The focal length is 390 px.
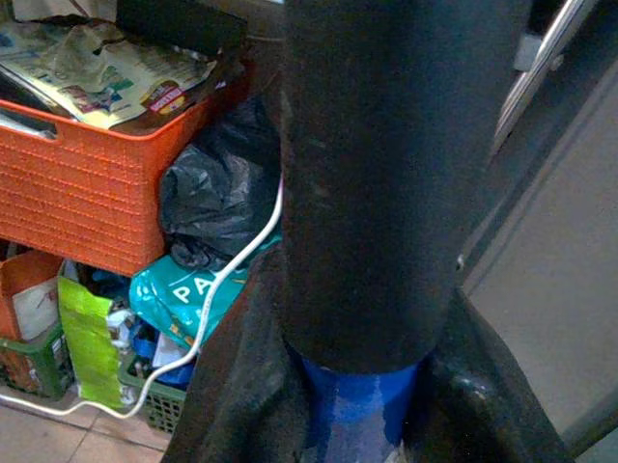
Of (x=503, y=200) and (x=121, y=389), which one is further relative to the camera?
(x=121, y=389)

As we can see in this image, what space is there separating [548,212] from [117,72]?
1.644 ft

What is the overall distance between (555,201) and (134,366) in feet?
2.135

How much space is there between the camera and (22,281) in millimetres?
618

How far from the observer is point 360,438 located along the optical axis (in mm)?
66

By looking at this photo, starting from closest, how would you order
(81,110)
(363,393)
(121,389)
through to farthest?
(363,393) → (81,110) → (121,389)

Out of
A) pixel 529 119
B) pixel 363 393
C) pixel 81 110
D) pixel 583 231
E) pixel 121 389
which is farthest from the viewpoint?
pixel 121 389

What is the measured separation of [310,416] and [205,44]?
62.3cm

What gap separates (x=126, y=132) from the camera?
455 millimetres

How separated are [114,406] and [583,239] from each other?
85.9 cm

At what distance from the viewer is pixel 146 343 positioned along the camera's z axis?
2.098 feet

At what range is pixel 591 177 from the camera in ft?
0.907

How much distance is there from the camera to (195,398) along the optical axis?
6.0 cm

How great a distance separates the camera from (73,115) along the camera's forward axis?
438 mm

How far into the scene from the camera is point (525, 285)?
0.322 metres

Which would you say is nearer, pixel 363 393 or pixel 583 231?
pixel 363 393

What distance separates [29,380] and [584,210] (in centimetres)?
90.7

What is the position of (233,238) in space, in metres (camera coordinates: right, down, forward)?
(-0.094, 0.015, 0.485)

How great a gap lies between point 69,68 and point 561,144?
0.541 m

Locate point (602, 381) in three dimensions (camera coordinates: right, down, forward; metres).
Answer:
(0.165, 0.088, 0.222)

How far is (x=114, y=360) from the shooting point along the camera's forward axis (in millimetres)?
700

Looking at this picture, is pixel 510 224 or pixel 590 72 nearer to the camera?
pixel 590 72

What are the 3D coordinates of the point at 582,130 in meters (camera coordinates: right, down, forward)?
(0.205, -0.072, 0.295)
